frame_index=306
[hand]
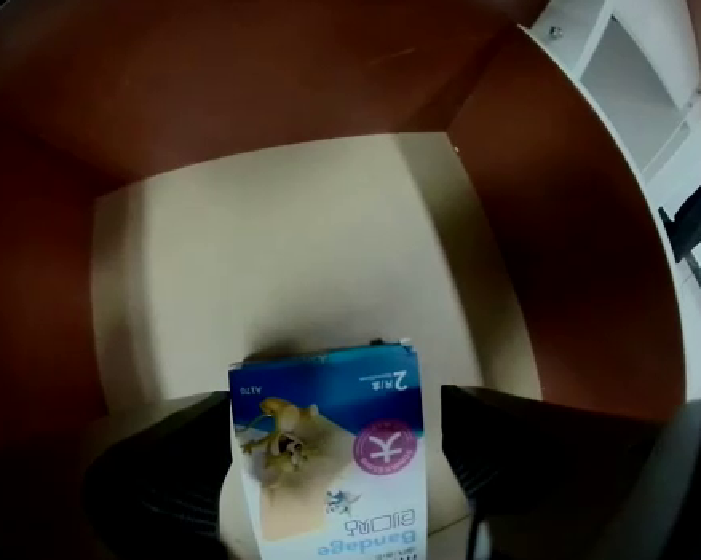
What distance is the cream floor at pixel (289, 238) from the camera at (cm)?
14.4
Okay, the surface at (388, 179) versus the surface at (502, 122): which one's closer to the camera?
surface at (502, 122)
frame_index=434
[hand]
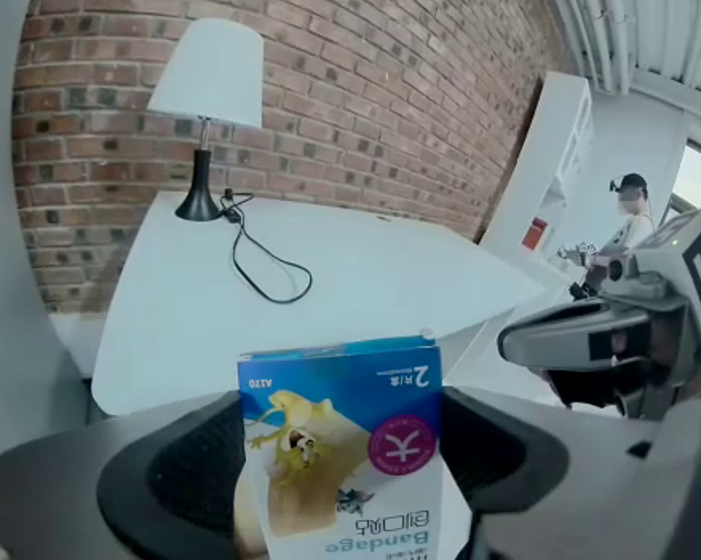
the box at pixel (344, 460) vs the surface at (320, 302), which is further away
surface at (320, 302)
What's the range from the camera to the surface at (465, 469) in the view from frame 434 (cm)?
6.4
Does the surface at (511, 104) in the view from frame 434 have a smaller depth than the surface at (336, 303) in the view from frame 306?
no
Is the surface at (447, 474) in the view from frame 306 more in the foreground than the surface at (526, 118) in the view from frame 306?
no
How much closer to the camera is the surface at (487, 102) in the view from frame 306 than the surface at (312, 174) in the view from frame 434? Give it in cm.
62.0
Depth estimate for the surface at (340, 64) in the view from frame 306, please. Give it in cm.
9.9
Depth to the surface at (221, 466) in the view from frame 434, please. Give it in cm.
6.1
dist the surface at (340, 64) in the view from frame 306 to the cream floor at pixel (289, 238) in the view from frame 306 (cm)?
10.2
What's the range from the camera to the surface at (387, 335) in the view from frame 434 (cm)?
31.3
